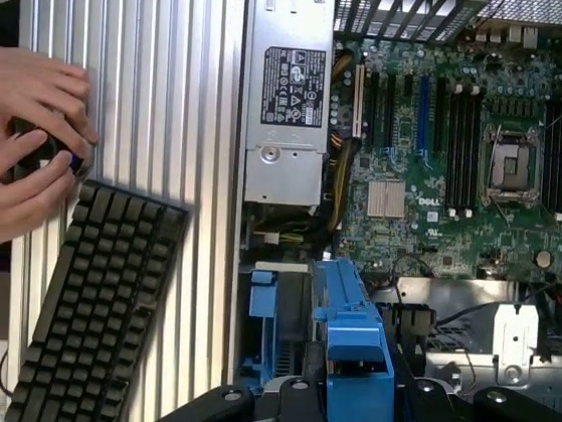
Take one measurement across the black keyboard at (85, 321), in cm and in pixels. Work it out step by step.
True size ≈ 12.2 cm
Edges: (43, 307), (145, 341)
Apparent size = √((145 − 43)² + (341 − 307)²) = 108 px
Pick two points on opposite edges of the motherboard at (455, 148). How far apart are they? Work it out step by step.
True size ≈ 28.8 cm
Edges: (455, 45), (455, 278)
Apparent size = 278 − 45 = 233 px
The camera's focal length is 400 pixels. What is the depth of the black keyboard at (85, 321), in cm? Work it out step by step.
Depth = focal length × true size ÷ apparent size = 400 × 12.2 ÷ 108 = 45.2 cm
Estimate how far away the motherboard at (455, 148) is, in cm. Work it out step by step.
Depth = focal length × true size ÷ apparent size = 400 × 28.8 ÷ 233 = 49.4 cm
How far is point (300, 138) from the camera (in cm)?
32.9
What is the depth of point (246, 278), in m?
0.34
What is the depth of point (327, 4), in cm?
32.9
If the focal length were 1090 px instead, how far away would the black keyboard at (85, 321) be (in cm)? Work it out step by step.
Depth = focal length × true size ÷ apparent size = 1090 × 12.2 ÷ 108 = 123.1 cm
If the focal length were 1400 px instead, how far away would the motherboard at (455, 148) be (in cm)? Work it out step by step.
Depth = focal length × true size ÷ apparent size = 1400 × 28.8 ÷ 233 = 173.0 cm
